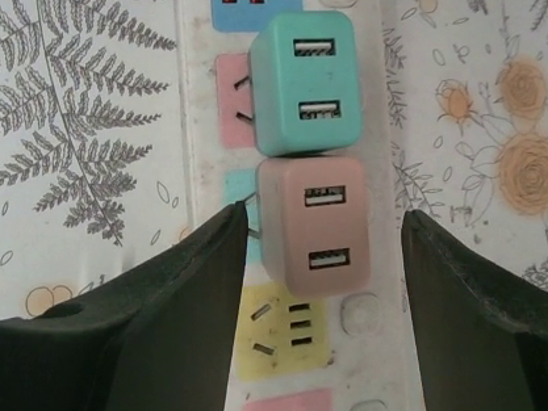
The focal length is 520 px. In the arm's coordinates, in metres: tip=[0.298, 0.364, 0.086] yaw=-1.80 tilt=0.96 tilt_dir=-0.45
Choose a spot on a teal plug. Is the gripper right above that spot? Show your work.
Teal plug: pixel (305, 72)
Spot straight below the gripper: (323, 219)
Error right in the picture ≈ -0.007 m
Error up in the picture ≈ 0.042 m
Picture right, in the arm's axes = (cos(yaw), sin(yaw)) = (cos(-1.80), sin(-1.80)) = (-0.227, -0.974)
Picture up, in the arm's axes = (-sin(yaw), cos(yaw)) = (0.974, -0.227)
Move = error right × picture right + error up × picture up = -0.007 × (-0.227, -0.974) + 0.042 × (0.974, -0.227) = (0.042, -0.003) m
New position = tip + move = (0.298, 0.364) + (0.042, -0.003) = (0.340, 0.361) m
Distance to move = √(0.042² + (-0.003)²) = 0.042 m
Lined up (within 0.02 m)? 0.042 ≥ 0.02, so no
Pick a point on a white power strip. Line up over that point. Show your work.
White power strip: pixel (355, 355)
Spot straight below the gripper: (323, 219)
Error right in the picture ≈ 0.026 m
Error up in the picture ≈ -0.055 m
Picture right, in the arm's axes = (cos(yaw), sin(yaw)) = (cos(-1.80), sin(-1.80)) = (-0.227, -0.974)
Picture up, in the arm's axes = (-sin(yaw), cos(yaw)) = (0.974, -0.227)
Move = error right × picture right + error up × picture up = 0.026 × (-0.227, -0.974) + (-0.055) × (0.974, -0.227) = (-0.059, -0.013) m
New position = tip + move = (0.298, 0.364) + (-0.059, -0.013) = (0.239, 0.351) m
Distance to move = √((-0.059)² + (-0.013)²) = 0.060 m
Already lined up (within 0.02 m)? 0.060 ≥ 0.02, so no
